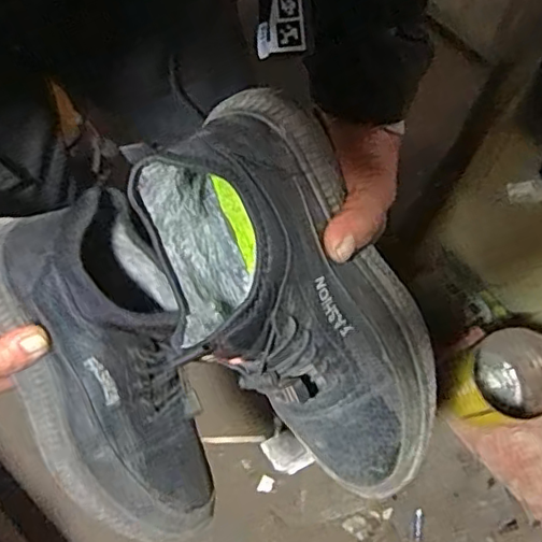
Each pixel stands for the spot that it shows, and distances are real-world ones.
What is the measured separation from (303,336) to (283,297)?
28mm

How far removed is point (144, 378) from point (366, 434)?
161 mm

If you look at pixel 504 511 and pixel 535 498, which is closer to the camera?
pixel 535 498

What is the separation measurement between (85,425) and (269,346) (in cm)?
16.7

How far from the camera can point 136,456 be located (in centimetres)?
45.2

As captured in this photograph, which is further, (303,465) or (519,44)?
(303,465)

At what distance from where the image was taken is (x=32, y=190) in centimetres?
68.7

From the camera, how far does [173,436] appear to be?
0.482 metres

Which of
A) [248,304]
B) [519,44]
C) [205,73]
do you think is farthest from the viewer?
[519,44]

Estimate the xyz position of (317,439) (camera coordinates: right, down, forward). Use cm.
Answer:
(3.1, 11.0, 41.9)

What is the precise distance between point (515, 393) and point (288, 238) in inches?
22.72

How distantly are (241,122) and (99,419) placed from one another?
0.744 ft

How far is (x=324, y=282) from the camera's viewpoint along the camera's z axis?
370 mm

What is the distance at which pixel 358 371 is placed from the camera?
1.260 ft

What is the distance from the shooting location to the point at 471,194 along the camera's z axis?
81.9cm

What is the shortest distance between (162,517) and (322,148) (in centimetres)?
28.8

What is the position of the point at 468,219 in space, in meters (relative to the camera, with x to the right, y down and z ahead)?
(0.272, -0.071, 0.865)

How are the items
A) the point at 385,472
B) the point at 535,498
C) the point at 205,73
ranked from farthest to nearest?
the point at 535,498, the point at 205,73, the point at 385,472

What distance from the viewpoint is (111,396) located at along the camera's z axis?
0.440 m

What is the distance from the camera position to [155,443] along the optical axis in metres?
0.466

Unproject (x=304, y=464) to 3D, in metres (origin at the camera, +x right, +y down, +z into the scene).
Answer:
(0.059, 0.333, 1.103)

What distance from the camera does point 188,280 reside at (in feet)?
1.273

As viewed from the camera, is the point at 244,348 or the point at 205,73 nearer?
the point at 244,348
